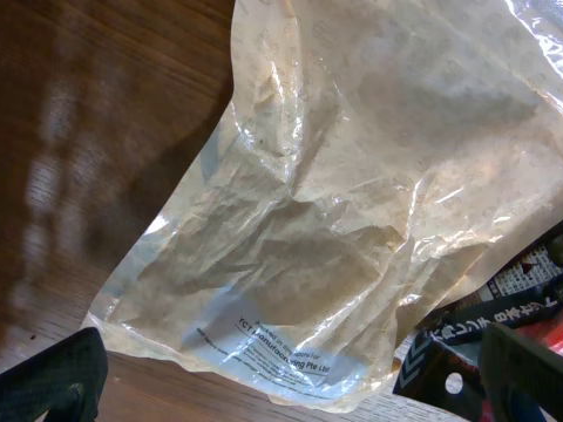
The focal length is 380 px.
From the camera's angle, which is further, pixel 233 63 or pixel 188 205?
pixel 188 205

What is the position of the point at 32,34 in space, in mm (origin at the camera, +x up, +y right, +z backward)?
(70, -98, -153)

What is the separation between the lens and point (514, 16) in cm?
13.0

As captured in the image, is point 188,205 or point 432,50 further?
point 188,205

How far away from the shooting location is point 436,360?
17.6 centimetres

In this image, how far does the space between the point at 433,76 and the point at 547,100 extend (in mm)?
44

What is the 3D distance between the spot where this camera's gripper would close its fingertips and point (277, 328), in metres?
0.061

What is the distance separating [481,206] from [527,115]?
0.039 metres

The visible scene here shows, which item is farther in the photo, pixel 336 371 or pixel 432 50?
pixel 336 371

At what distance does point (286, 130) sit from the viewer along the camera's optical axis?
15.1cm

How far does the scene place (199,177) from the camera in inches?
6.52

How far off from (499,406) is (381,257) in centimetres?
7.0

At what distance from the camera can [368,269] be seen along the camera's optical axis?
0.486 feet

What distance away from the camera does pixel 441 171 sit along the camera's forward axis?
0.150 metres

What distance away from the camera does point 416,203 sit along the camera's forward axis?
5.86 inches

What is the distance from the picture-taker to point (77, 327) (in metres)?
0.213

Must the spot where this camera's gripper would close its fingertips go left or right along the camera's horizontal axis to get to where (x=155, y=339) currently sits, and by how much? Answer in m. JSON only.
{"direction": "left", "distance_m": 0.059}

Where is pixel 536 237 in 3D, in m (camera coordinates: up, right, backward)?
(-0.011, 0.111, -0.160)

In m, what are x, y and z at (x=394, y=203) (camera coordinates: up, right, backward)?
(0.003, 0.045, -0.150)

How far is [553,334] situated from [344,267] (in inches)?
3.41

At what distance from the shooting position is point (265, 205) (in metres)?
0.161

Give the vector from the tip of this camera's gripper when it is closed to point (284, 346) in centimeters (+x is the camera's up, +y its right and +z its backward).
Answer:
(-2.1, -0.2, -5.9)

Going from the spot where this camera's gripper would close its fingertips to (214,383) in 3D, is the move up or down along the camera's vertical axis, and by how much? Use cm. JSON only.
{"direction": "down", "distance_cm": 6.5}

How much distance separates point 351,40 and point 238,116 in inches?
2.02
